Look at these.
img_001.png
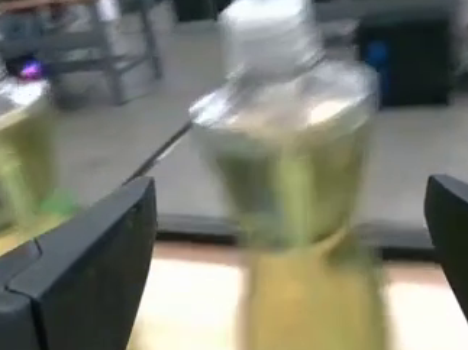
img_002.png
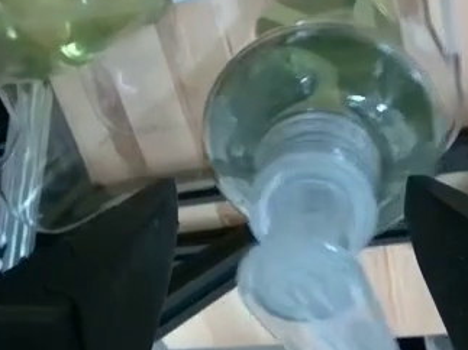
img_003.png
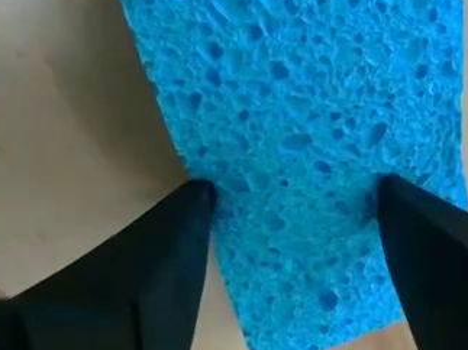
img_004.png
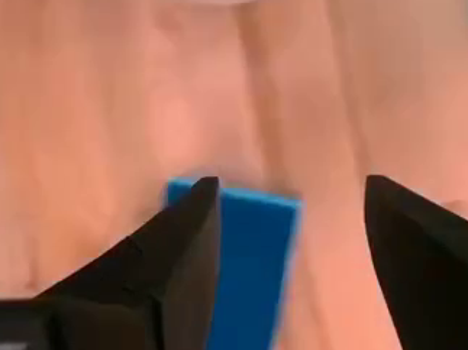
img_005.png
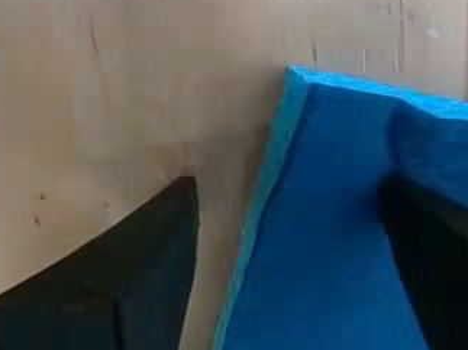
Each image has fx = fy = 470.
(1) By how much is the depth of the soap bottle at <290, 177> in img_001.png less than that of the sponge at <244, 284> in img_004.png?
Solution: 2.8 inches.
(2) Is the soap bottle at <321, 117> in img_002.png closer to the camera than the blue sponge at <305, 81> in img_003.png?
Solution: No.
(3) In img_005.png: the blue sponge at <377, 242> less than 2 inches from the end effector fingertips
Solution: Yes.
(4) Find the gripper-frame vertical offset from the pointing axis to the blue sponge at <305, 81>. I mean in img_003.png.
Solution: Up: 1.2 inches.
